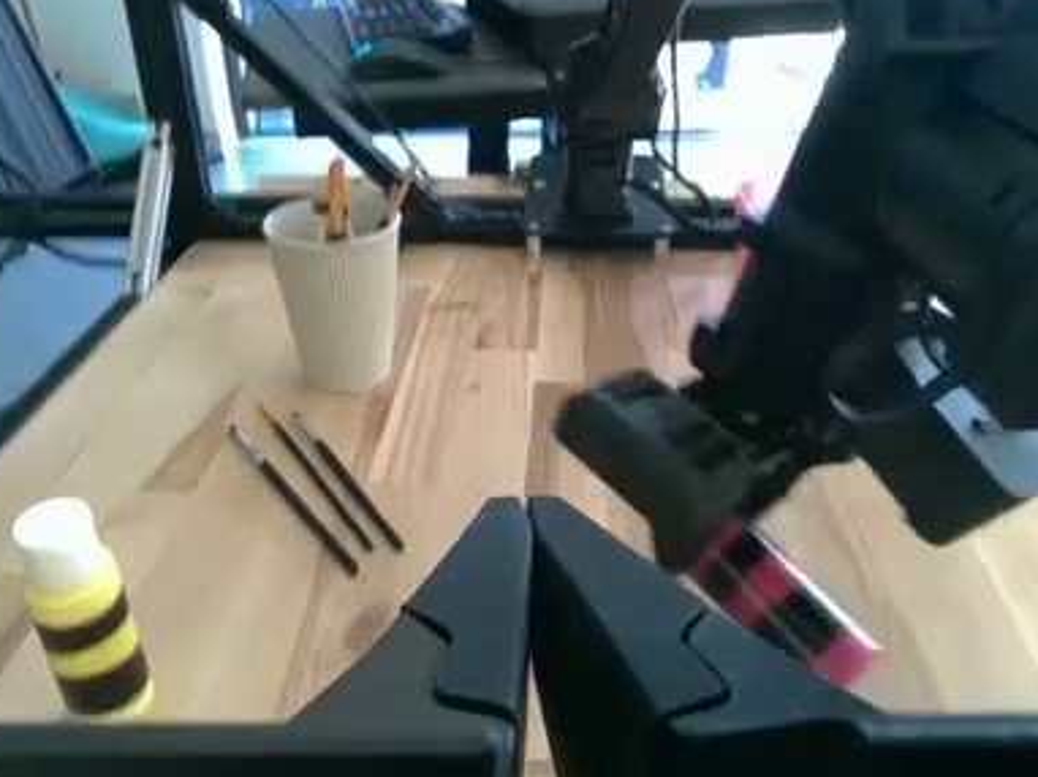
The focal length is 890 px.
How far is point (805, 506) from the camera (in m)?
0.46
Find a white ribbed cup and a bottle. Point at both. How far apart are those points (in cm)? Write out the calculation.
White ribbed cup: pixel (332, 273), depth ≈ 52.3 cm
Bottle: pixel (77, 607), depth ≈ 32.1 cm
Gap across the image ≈ 16.0 cm
Depth gap = 52.3 − 32.1 = 20.2 cm
Straight-line distance = √(gap across the image² + depth gap²) = √(16.0² + 20.2²) = 25.8 cm
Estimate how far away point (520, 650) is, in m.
0.07
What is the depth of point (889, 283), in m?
0.25
